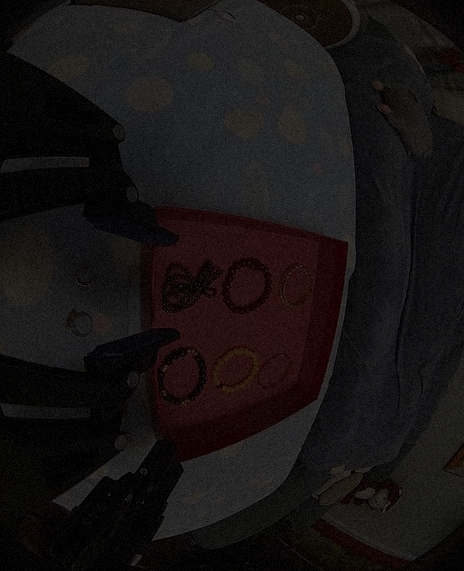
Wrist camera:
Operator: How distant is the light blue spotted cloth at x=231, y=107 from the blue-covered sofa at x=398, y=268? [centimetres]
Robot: 83.7
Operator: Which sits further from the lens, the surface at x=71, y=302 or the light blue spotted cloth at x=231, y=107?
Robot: light blue spotted cloth at x=231, y=107
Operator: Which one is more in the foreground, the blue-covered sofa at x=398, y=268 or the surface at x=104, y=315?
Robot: surface at x=104, y=315
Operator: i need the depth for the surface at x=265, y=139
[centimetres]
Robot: 21.1
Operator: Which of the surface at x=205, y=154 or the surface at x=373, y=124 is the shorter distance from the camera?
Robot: surface at x=205, y=154
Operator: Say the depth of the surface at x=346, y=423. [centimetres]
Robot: 77.4
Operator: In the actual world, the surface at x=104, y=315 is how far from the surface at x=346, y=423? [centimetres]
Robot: 107.6
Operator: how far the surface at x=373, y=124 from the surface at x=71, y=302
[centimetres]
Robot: 99.1
